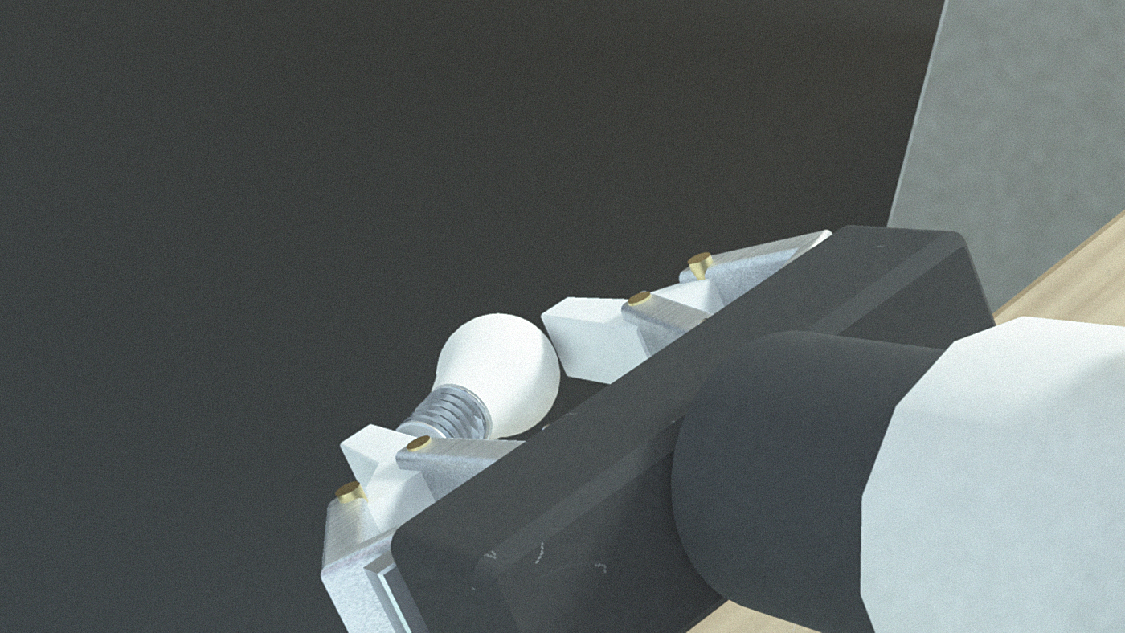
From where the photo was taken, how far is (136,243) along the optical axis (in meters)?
1.488

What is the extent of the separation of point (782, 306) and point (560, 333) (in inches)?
2.95

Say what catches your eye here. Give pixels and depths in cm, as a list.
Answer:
- bulb (488, 381): 37.2 cm

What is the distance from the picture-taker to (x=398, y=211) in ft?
4.925

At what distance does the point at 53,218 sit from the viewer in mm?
1499

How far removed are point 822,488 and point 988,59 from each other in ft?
3.145

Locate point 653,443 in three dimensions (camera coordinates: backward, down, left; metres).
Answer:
(-0.290, 0.019, -0.013)

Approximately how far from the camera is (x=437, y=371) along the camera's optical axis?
383mm

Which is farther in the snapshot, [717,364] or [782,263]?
[782,263]

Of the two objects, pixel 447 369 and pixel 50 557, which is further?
pixel 50 557

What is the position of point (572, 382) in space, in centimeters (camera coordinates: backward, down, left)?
(-142.8, 4.8, -0.7)

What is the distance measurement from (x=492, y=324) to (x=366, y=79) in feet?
3.961

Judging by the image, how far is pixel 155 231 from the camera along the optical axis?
1.493m

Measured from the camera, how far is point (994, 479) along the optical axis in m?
0.226

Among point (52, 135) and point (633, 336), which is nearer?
point (633, 336)

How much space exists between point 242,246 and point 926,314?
1.211m

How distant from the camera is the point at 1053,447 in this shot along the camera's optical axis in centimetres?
22.1

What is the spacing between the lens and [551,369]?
1.247ft
